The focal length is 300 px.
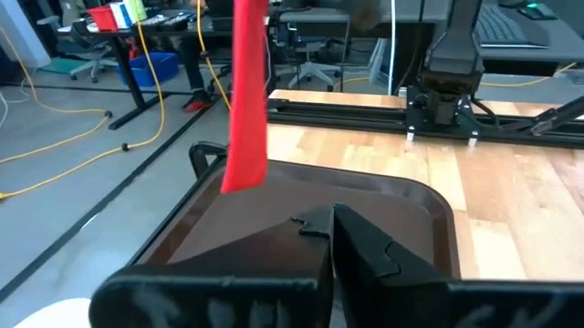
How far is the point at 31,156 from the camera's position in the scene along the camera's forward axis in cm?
228.1

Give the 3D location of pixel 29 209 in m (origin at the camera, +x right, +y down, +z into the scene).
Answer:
(-1.613, 0.256, 1.778)

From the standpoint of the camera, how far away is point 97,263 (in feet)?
4.657

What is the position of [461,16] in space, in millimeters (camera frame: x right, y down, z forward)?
(253, -229, 445)

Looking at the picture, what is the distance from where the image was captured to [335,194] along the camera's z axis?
44.9cm

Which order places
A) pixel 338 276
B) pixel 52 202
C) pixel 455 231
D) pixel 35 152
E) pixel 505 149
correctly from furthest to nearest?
pixel 35 152 → pixel 52 202 → pixel 505 149 → pixel 455 231 → pixel 338 276

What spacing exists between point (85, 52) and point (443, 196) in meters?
4.781

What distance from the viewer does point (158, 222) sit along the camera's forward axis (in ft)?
5.303

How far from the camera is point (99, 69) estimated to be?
12.287 ft

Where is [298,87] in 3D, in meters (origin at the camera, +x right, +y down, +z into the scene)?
(0.042, -0.798, 2.979)

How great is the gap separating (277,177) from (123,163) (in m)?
2.023

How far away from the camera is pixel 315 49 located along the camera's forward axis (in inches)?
117.21

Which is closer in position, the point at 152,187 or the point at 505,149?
the point at 505,149

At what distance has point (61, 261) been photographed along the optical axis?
144.6 centimetres

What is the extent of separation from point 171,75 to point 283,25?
2.878 meters

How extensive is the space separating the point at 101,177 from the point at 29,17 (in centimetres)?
327.4

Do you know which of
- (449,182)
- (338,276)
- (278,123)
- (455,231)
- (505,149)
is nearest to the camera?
(338,276)

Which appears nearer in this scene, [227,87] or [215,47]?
[215,47]

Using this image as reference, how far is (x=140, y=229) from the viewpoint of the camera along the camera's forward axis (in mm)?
1583

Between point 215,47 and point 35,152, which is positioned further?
point 35,152

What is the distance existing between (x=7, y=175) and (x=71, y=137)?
521mm

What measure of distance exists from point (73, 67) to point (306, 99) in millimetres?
4261

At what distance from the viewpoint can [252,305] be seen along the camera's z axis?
0.111ft
